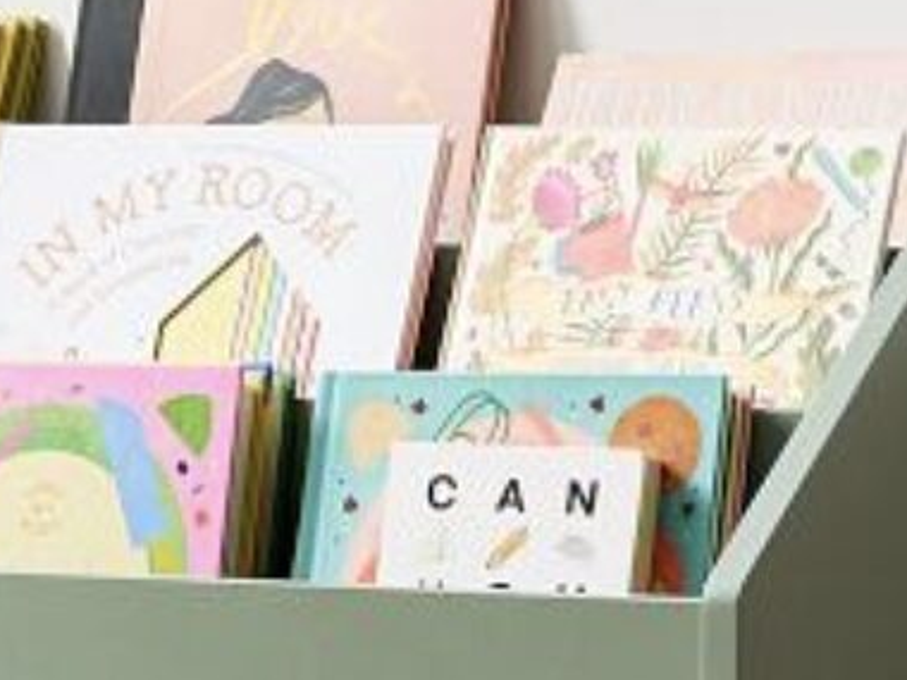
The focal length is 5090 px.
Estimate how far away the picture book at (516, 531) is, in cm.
255.1
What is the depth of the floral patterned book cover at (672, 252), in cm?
266.2
